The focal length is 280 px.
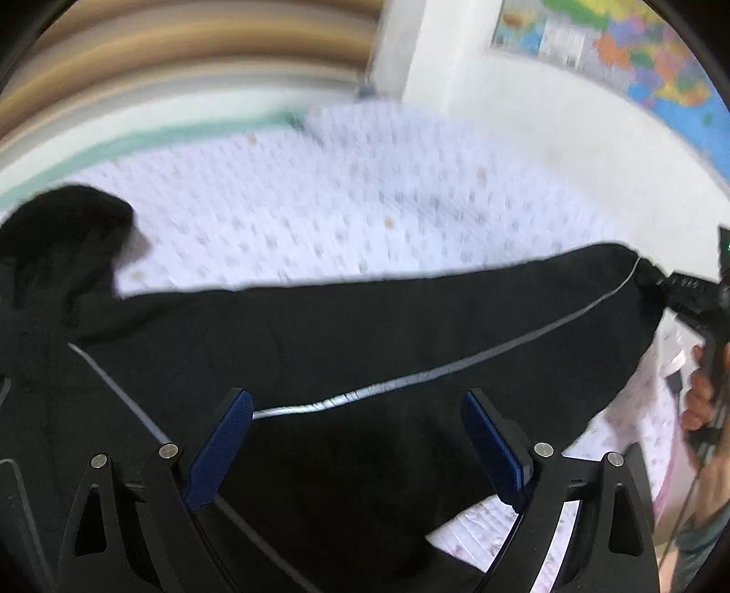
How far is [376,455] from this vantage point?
170mm

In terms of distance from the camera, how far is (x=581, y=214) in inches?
14.11

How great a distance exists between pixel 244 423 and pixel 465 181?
0.471m

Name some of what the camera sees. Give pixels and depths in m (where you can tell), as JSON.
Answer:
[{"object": "bed", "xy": [320, 219], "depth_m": 0.376}, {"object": "black hooded jacket", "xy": [320, 338]}, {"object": "sleeve", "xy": [525, 329]}, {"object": "map", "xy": [639, 55]}]

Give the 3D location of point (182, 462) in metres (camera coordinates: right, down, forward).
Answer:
(-0.052, 0.045, 0.062)

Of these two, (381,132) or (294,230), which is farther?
(381,132)

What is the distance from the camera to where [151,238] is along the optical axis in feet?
0.942

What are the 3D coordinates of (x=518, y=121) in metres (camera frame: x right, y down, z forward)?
(0.471, -0.557, 0.598)

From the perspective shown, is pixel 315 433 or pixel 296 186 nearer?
pixel 315 433

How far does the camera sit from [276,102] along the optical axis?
625 millimetres

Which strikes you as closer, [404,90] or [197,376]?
[197,376]

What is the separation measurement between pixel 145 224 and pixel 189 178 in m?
0.141

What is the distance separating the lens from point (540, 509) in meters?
0.045

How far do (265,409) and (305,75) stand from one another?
0.863m

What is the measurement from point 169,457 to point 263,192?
419 mm

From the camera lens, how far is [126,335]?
17.7 cm

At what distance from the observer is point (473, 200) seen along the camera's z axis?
1.321 ft

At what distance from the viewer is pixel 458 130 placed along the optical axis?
50.7 centimetres
